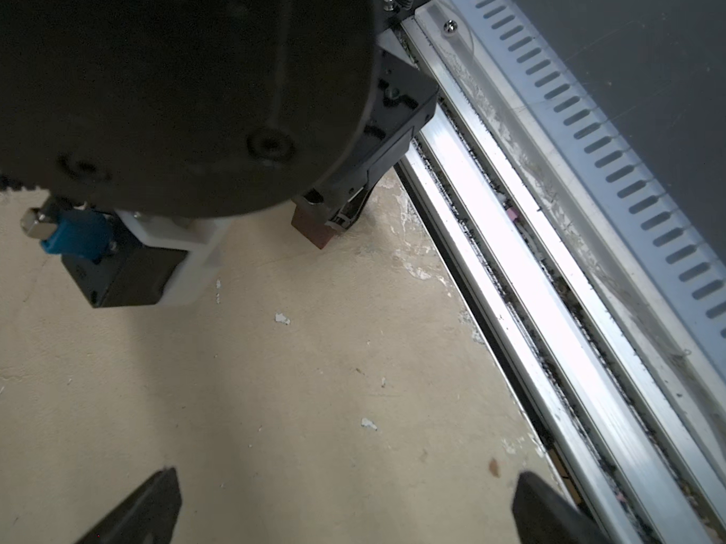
In camera coordinates, the surface at (576, 448) has a depth of 8.1 inches.
The depth of the surface at (186, 540) is 8.4 inches.
The camera sees the surface at (588, 326) at a depth of 8.8 inches.
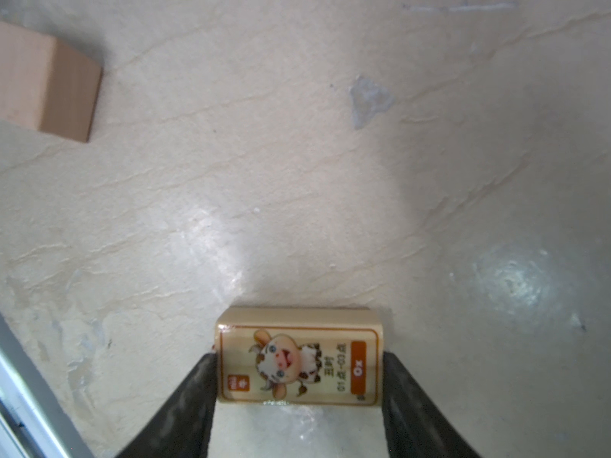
In camera coordinates, the surface at (558, 202) has a depth of 3.9 inches.
The depth of the surface at (399, 150) is 3.9 inches.
The camera sees the surface at (235, 333) at a depth of 3.5 inches.
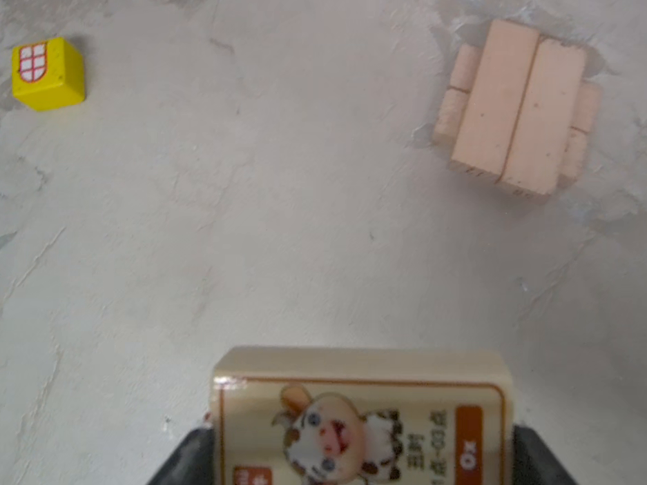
In camera coordinates, the surface at (610, 202) has a depth of 9.0 inches.
The depth of the surface at (621, 182) is 9.0 inches.
The camera sees the surface at (215, 423) at a depth of 3.8 inches.
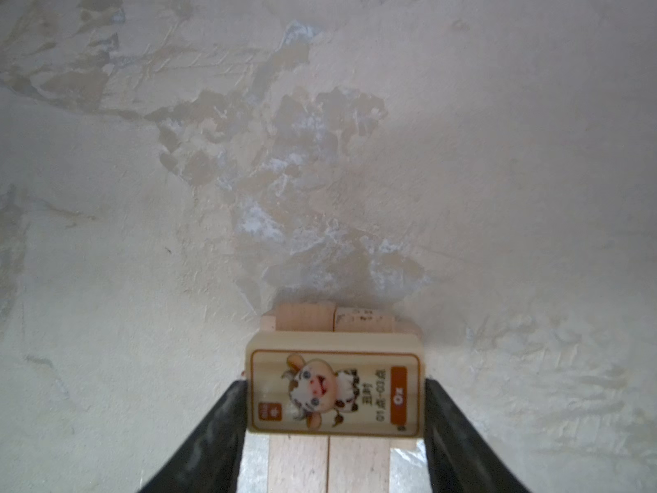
In camera coordinates, the surface at (91, 51) has a depth of 6.6 inches.
The depth of the surface at (629, 63) is 5.3 inches.
The camera sees the surface at (137, 306) at a depth of 6.1 inches.
